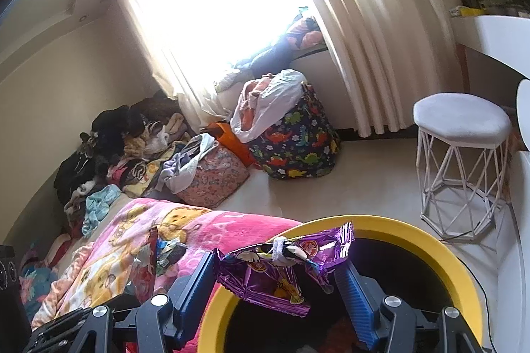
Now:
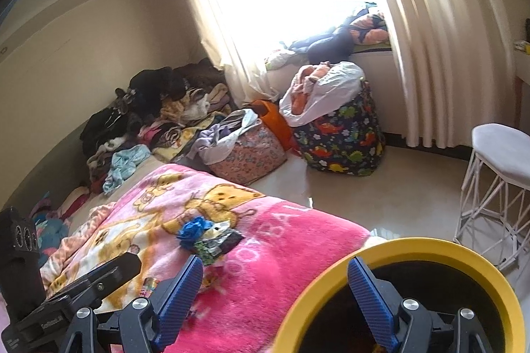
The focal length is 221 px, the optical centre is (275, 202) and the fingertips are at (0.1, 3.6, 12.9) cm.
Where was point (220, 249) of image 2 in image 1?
[168, 260]
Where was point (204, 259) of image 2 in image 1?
[157, 271]
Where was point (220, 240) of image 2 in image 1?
[168, 253]
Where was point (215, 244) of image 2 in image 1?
[164, 257]
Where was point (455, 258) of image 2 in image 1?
[387, 232]
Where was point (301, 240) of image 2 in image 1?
[236, 242]
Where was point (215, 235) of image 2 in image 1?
[166, 250]
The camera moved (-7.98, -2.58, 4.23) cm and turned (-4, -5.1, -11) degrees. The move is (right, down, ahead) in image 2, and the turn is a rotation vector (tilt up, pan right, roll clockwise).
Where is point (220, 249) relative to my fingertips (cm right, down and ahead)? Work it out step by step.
In image 1: (168, 260)
Lens distortion: too large to triangulate
Estimated depth ≈ 29.6 cm
Right of the camera ≈ -7.6 cm
Down from the camera ≈ 6.7 cm
From the fingertips = (right, down, depth) − fingertips = (-7.6, 6.7, 29.6) − (0.1, 3.6, 12.9) = (-7.7, 3.1, 16.7) cm
Between the fingers? no
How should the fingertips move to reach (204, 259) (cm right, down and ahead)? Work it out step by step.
In image 1: (157, 271)
Lens distortion: too large to triangulate
Estimated depth ≈ 28.8 cm
Right of the camera ≈ -9.8 cm
Down from the camera ≈ 8.0 cm
From the fingertips = (right, down, depth) − fingertips = (-9.8, 8.0, 28.8) − (0.1, 3.6, 12.9) = (-9.9, 4.4, 15.9) cm
Between the fingers? no
